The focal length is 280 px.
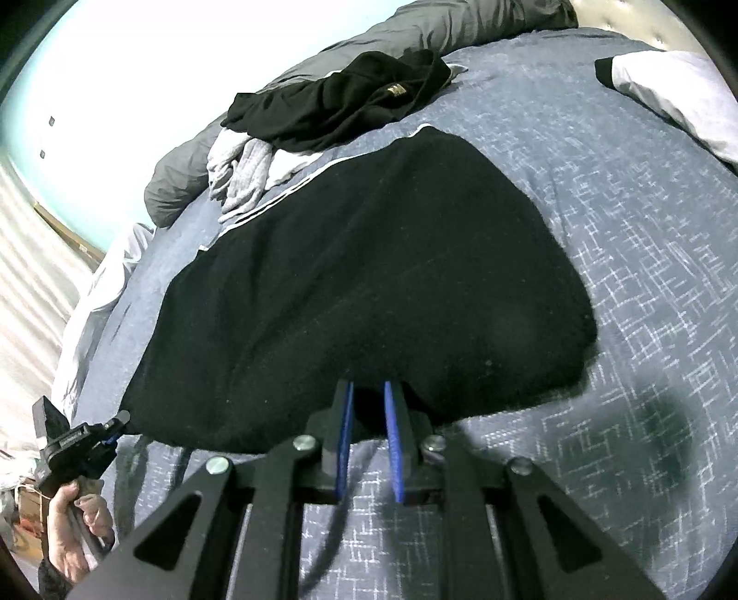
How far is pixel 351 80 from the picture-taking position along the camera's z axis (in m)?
0.348

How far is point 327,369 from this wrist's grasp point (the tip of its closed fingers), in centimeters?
2.5

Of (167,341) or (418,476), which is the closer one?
(418,476)

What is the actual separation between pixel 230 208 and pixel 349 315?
45.1 centimetres

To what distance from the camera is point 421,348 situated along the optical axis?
0.388 ft

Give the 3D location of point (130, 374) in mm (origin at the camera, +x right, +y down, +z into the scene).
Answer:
(-424, 99, 369)

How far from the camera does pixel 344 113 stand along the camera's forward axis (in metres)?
0.370

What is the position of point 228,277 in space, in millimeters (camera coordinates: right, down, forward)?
(-148, -43, 273)

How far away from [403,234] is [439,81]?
372 mm

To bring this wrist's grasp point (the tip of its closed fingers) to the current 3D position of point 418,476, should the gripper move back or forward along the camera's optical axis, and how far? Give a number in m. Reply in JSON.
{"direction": "back", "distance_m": 0.060}

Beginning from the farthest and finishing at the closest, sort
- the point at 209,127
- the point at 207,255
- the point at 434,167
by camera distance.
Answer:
the point at 209,127
the point at 207,255
the point at 434,167

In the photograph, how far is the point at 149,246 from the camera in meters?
1.044

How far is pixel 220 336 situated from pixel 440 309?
19.4 cm

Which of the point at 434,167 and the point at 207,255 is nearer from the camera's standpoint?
the point at 434,167

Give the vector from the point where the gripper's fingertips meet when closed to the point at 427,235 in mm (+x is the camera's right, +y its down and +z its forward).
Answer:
(35, -88, 41)

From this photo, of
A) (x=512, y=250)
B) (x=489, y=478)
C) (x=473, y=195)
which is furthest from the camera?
(x=473, y=195)

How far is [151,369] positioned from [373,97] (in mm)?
497

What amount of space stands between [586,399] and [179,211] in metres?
1.242

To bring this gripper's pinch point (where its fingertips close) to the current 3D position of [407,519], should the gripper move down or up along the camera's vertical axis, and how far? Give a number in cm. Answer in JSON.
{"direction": "down", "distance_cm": 5.4}

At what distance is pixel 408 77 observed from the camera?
0.343 m

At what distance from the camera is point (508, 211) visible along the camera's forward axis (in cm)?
14.1

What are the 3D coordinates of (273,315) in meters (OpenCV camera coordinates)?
(-0.071, -0.002, 0.204)

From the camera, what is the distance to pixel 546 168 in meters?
0.172

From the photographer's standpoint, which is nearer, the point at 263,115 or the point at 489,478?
the point at 489,478

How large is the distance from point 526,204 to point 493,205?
2.1cm

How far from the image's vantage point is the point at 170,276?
1.635ft

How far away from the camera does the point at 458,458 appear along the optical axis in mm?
70
